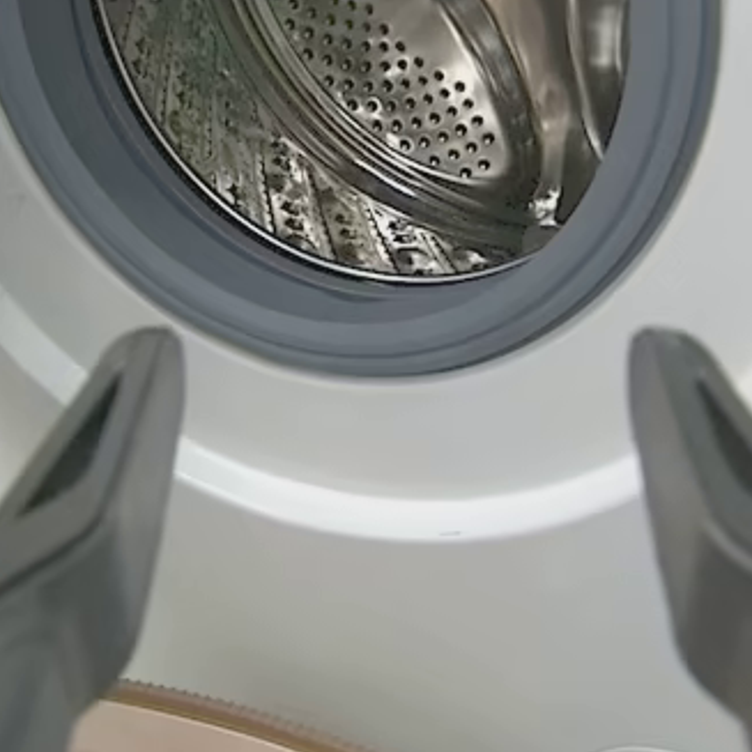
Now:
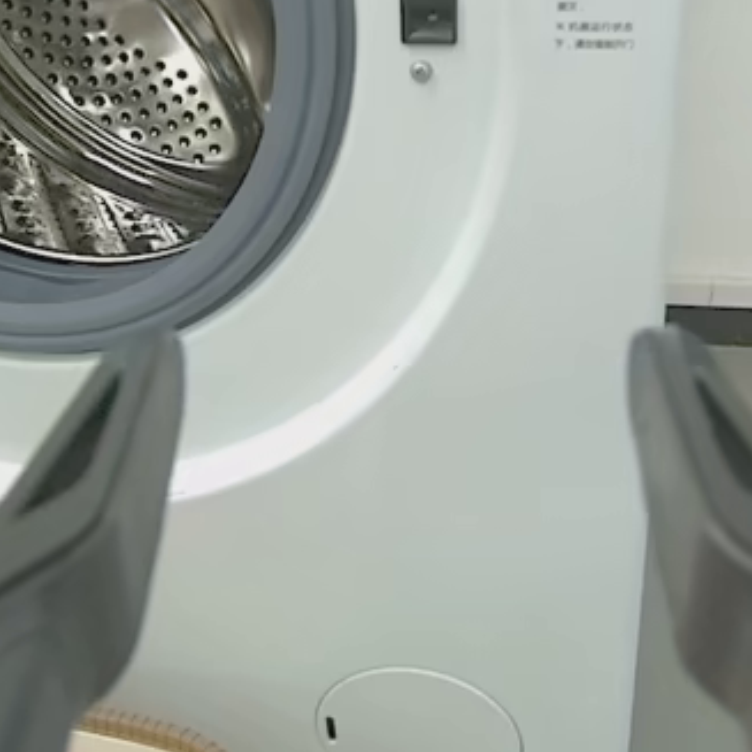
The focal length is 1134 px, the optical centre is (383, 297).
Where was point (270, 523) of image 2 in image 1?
[545, 579]
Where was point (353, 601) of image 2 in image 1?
[622, 672]
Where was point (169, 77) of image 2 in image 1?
[446, 87]
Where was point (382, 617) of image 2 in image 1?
[652, 694]
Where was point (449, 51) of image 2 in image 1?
out of view
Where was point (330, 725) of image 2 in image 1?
out of view
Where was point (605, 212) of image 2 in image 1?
out of view
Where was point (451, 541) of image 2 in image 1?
hidden
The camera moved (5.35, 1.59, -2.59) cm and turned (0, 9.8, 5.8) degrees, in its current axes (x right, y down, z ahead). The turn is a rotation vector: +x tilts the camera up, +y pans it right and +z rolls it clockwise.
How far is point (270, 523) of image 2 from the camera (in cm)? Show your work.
Same point in image 1: (545, 579)
Lens distortion: small
Corrected for the turn = (545, 579) rotated by (0, -9.8, -5.8) degrees = (378, 568)
Parallax in x = 378 - 270 = 108 px
Pixels from centre = 378 - 383 = -5 px
Depth = (focal length · move right - pixels from centre · move ahead) / parallax = (1134 · 5.35 - (-5) · (-2.59)) / 108 = (6066.9 - 12.95) / 108 = 6053.95 / 108 = 56.1 cm
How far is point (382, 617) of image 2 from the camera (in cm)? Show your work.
Same point in image 1: (652, 694)
Lens distortion: small
Corrected for the turn = (652, 694) rotated by (0, -9.8, -5.8) degrees = (491, 664)
Parallax in x = 491 - 382 = 109 px
Pixels from centre = 491 - 383 = 108 px
Depth = (focal length · move right - pixels from centre · move ahead) / parallax = (1134 · 5.35 - 108 · (-2.59)) / 109 = (6066.9 - (-279.72)) / 109 = 6346.62 / 109 = 58.2 cm
